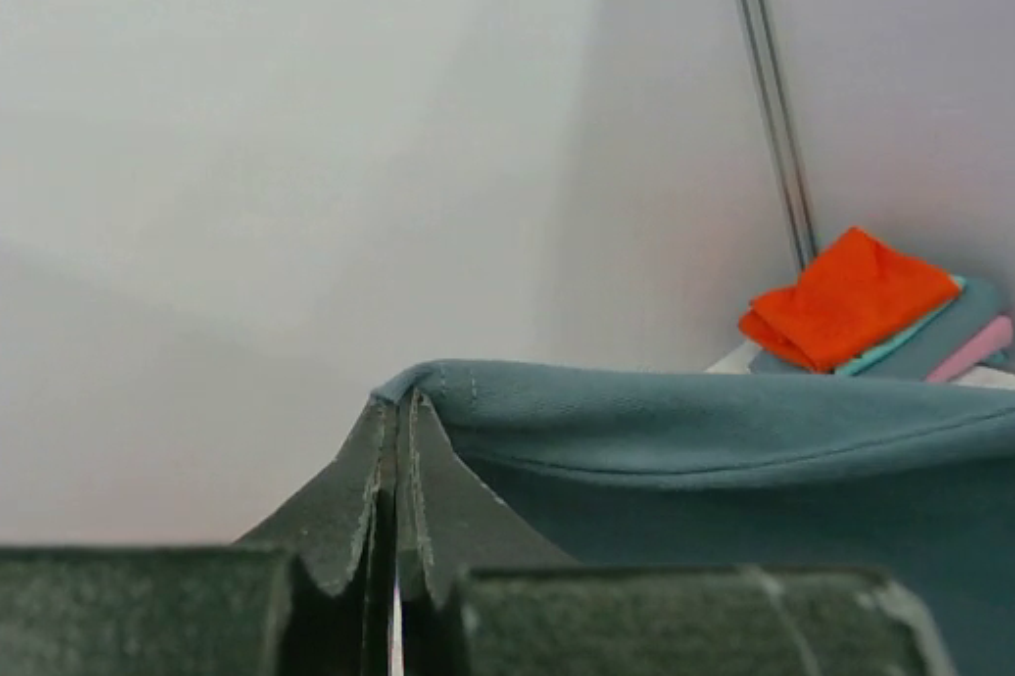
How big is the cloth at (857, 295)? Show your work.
Physical span ≈ 20.8 cm
Opposite edges: (776, 355), (911, 256)
Span in the image = √((911 − 776)² + (355 − 256)²) = 167 px
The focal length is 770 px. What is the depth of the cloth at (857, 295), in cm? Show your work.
Distance from the camera = focal length × physical span / span in the image = 770 × 20.8 / 167 = 95.9 cm
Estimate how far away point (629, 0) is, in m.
0.986
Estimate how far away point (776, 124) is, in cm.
110.8
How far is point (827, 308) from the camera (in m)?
0.990
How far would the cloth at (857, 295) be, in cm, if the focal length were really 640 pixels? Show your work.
Distance from the camera = focal length × physical span / span in the image = 640 × 20.8 / 167 = 79.7 cm
